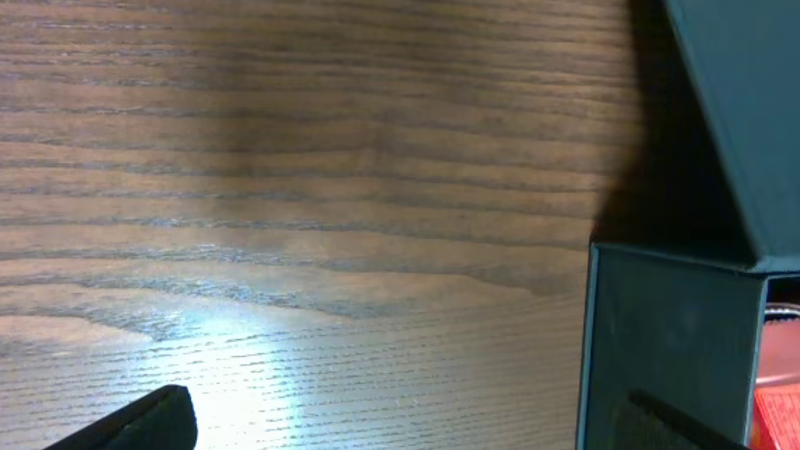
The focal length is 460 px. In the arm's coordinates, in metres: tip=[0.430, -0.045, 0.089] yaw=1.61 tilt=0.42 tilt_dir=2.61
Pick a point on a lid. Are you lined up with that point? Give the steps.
Lid: pixel (764, 44)
Where the gripper would land: (342, 304)
Gap right in the image ≈ 0.146 m
Gap up in the image ≈ 0.101 m
Image right, in the arm's axes = (cos(yaw), sin(yaw)) = (cos(1.61), sin(1.61)) = (-0.039, 0.999)
Image up, in the arm's axes = (-sin(yaw), cos(yaw)) = (-0.999, -0.039)
Move = gap right * image right + gap up * image up = 0.146 * (-0.039, 0.999) + 0.101 * (-0.999, -0.039) = (-0.107, 0.142) m
Target = tip + move = (0.430, -0.045) + (-0.107, 0.142) = (0.323, 0.097) m
Length of the move = sqrt((-0.107)^2 + 0.142^2) = 0.178 m
Lined up (within 0.02 m)? 0.178 >= 0.02, so no
